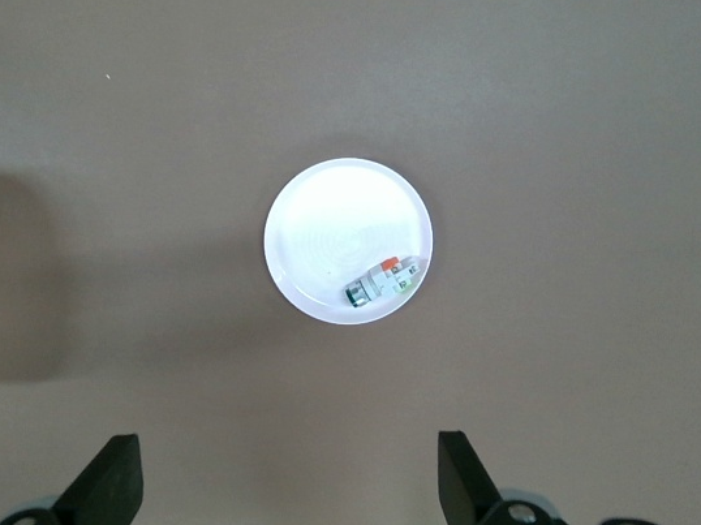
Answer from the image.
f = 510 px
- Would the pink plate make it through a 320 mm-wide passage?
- yes
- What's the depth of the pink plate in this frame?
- 544 mm
